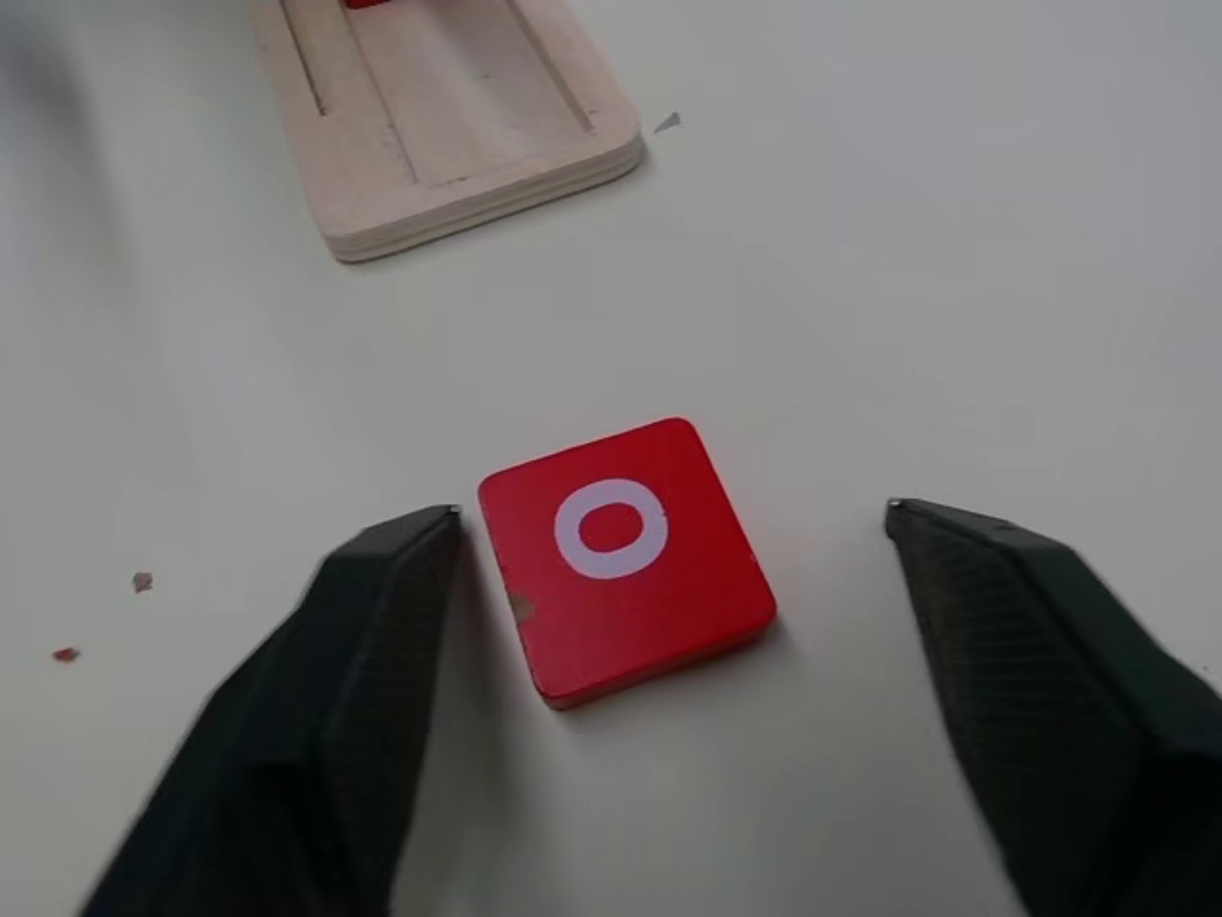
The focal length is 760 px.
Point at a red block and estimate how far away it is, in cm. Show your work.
Position in the image: (634, 577)
Endpoints: (589, 444), (665, 671)
Size in the image = sqrt((665 - 589)**2 + (671 - 444)**2) = 239 px
Actual size ~ 3.3 cm
Distance from the camera = focal length * actual size / size in the image = 760 * 3.3 / 239 = 10.5 cm
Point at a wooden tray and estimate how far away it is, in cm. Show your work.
Position in the image: (440, 115)
Endpoints: (288, 138), (589, 40)
Size in the image = sqrt((589 - 288)**2 + (138 - 40)**2) = 317 px
Actual size ~ 6.4 cm
Distance from the camera = focal length * actual size / size in the image = 760 * 6.4 / 317 = 15.3 cm
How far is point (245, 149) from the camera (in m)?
0.148
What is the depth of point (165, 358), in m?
0.126
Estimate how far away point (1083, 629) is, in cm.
6.5
